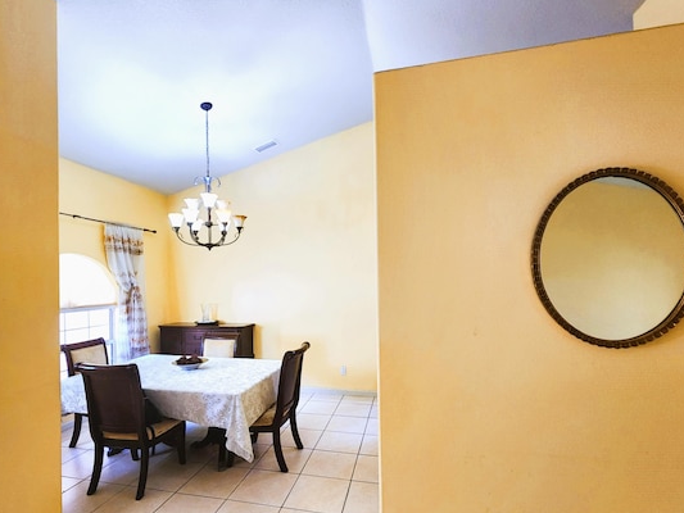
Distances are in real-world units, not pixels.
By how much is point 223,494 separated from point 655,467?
241 cm

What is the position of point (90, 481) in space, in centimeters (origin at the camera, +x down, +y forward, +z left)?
(167, 230, 186)

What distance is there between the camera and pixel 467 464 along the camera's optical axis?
4.86ft

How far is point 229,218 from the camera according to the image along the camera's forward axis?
2.78 meters

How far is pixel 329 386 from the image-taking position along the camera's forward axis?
4360 millimetres

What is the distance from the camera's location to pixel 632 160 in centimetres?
144

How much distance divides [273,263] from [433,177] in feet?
11.0

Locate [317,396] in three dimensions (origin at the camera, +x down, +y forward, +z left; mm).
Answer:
(1864, 4262, 325)

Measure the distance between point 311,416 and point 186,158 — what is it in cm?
338

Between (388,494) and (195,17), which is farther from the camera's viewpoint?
(195,17)

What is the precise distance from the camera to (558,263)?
1.46 metres

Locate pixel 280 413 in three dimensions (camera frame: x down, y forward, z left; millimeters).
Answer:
(1273, 2585, 498)

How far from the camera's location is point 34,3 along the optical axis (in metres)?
1.89

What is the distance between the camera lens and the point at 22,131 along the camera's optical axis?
1.78 metres

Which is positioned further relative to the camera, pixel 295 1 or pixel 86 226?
pixel 86 226

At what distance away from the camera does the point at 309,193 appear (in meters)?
4.57

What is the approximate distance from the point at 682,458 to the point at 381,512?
1268mm

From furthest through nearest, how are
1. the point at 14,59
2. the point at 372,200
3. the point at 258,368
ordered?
the point at 372,200, the point at 258,368, the point at 14,59

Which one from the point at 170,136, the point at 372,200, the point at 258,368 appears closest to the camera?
the point at 258,368

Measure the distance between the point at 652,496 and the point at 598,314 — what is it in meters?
0.78

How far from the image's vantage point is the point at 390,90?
1641 millimetres

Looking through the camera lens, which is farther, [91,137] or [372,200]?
[372,200]

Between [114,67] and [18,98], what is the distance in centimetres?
94
